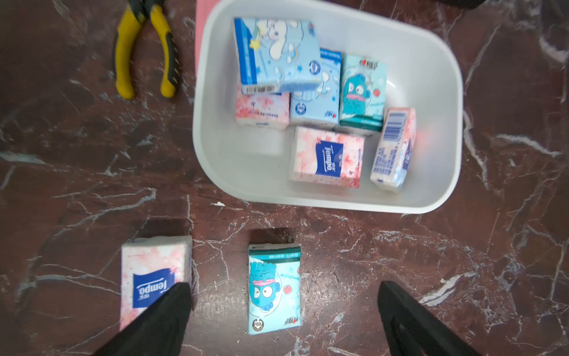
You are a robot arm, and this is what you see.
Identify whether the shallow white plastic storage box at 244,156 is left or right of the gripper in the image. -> left
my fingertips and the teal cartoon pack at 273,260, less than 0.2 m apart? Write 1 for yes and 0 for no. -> 1
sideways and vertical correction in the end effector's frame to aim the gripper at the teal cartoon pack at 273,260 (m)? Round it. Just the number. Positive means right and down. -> (-0.01, 0.07)
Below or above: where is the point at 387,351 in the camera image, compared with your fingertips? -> below
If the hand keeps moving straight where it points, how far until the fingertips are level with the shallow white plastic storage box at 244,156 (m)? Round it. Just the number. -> 0.14
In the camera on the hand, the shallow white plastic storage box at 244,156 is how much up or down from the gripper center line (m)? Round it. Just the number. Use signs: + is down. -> -0.01
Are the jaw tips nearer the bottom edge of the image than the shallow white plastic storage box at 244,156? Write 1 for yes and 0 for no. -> 1
